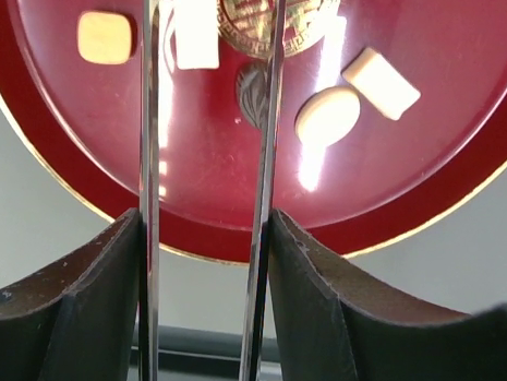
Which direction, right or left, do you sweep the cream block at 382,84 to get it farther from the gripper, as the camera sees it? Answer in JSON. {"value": "right"}
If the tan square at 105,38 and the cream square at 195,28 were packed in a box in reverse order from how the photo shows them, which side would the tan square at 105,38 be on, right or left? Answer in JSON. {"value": "right"}
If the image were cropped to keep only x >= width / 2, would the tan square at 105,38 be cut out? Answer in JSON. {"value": "yes"}
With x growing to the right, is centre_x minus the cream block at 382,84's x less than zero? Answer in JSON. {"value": "yes"}
